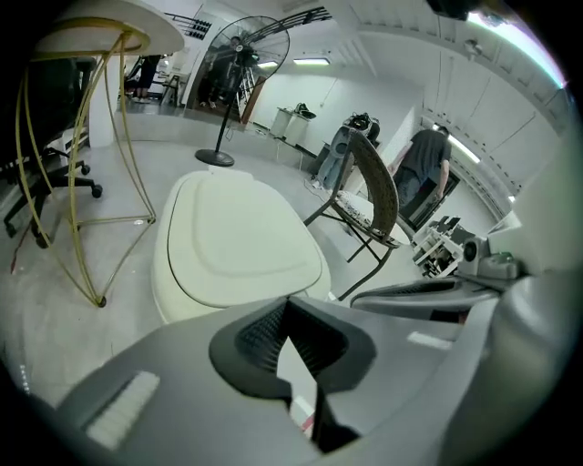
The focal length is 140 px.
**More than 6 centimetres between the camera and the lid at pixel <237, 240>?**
Yes.

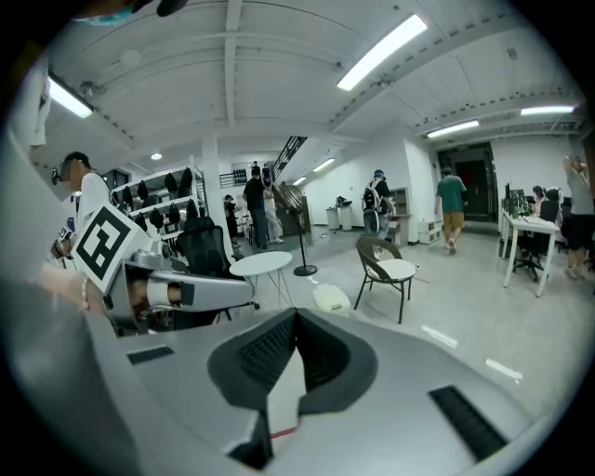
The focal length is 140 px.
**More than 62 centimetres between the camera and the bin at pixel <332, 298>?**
Yes.

